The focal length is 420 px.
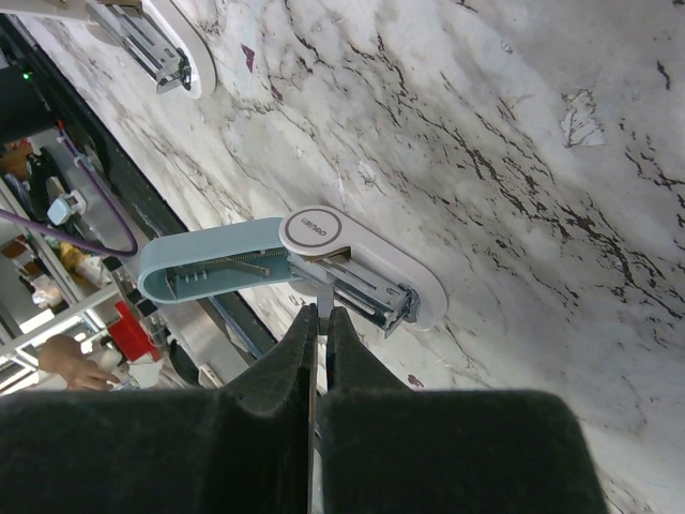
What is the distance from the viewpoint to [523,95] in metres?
0.088

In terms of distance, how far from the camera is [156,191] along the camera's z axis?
359 mm

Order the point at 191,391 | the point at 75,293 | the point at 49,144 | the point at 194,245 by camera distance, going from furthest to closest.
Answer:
the point at 75,293
the point at 49,144
the point at 194,245
the point at 191,391

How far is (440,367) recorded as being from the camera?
0.173 meters

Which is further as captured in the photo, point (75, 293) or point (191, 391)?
point (75, 293)

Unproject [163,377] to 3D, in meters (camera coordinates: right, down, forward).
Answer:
(-0.502, 0.323, 1.147)

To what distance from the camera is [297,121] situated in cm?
15.1

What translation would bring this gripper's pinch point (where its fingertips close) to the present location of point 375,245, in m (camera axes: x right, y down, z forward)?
(0.016, -0.025, 0.002)

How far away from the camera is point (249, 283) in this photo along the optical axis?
165 millimetres

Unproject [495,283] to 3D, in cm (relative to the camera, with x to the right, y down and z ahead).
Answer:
(4.4, 0.7, 12.4)

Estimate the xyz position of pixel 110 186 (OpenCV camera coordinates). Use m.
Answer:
(-0.262, -0.081, 0.464)

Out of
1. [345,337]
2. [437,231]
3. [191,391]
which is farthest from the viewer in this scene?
[437,231]

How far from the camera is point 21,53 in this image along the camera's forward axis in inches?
15.70

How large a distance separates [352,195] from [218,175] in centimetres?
10.9

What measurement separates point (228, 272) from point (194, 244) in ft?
0.058

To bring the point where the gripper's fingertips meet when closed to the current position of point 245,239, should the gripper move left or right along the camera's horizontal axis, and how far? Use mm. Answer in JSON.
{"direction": "left", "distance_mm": 31}

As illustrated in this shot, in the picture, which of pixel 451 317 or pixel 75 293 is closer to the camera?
pixel 451 317

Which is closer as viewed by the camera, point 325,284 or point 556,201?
point 556,201

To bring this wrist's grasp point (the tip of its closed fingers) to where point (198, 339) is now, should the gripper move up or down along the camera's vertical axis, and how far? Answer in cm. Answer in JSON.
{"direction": "down", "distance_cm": 10.2}

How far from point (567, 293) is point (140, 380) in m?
1.242

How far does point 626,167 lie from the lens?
8.1 centimetres

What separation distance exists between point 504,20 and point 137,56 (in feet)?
0.496

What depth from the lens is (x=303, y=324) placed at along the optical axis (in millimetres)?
121

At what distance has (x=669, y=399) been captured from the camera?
0.103 metres

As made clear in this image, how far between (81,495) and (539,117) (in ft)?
0.314

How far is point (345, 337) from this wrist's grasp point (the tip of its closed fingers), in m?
0.041

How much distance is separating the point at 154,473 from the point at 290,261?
139 mm
